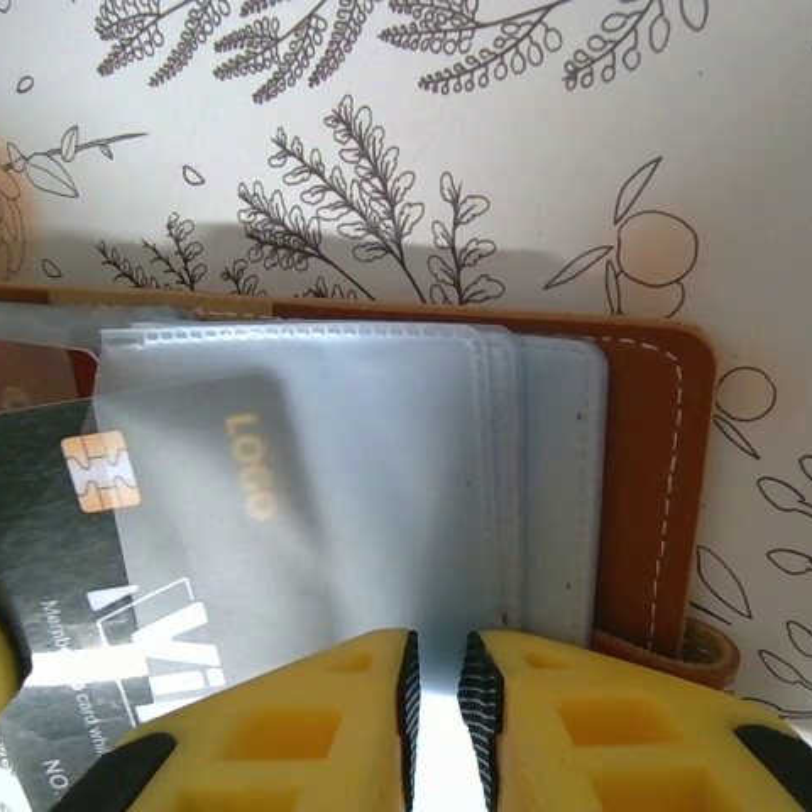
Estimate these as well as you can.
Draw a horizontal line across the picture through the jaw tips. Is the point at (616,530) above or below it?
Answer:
Above
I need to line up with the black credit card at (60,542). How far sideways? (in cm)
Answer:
Left 5.5 cm
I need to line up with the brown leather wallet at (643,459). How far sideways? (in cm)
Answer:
Right 2.3 cm
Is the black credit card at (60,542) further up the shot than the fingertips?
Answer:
Yes
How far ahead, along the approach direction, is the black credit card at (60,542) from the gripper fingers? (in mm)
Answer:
About 5 mm
